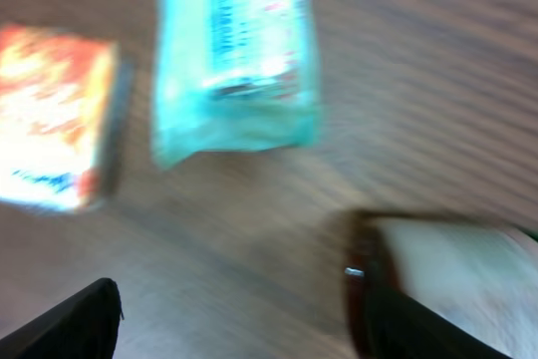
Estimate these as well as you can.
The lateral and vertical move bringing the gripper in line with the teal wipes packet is 0.2 in left and 1.7 in up.
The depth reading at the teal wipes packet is 5.4 in.
